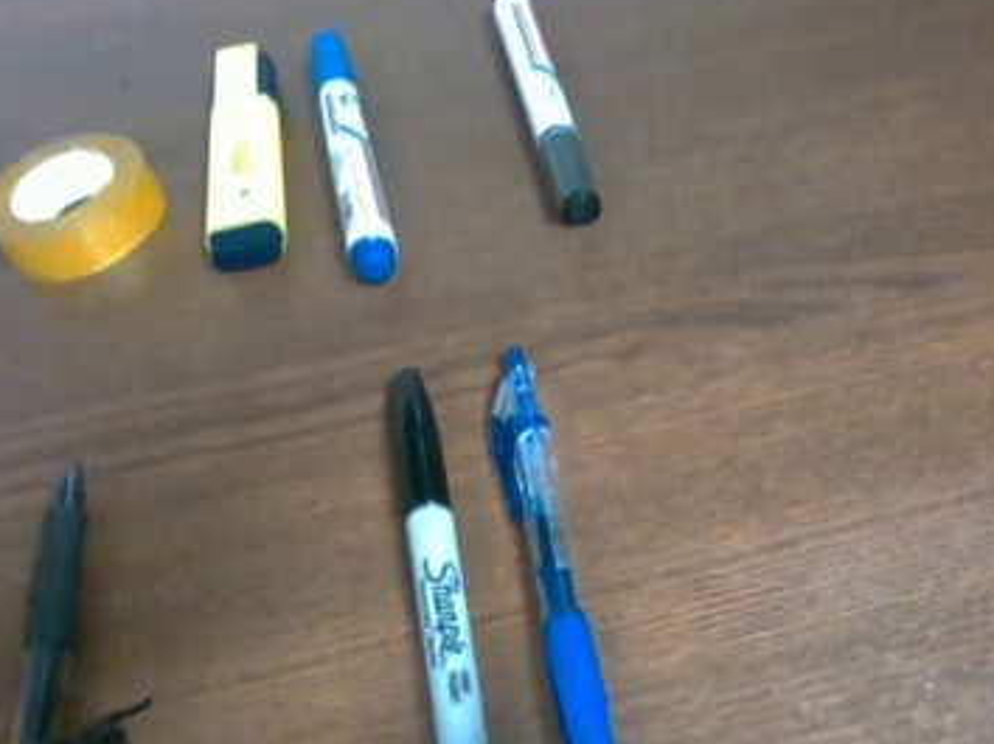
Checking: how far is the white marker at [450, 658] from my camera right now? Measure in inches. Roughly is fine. It's roughly 8 in from the lens.
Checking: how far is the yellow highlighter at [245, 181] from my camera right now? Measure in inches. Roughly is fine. It's roughly 12 in from the lens.
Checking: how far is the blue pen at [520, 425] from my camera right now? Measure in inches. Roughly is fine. It's roughly 10 in from the lens.
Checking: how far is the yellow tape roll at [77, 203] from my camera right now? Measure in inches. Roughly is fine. It's roughly 12 in from the lens.
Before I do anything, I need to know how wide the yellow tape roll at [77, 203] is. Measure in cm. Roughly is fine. It's about 6 cm across.
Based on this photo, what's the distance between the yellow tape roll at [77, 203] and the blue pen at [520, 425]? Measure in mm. Straight line: 183 mm.
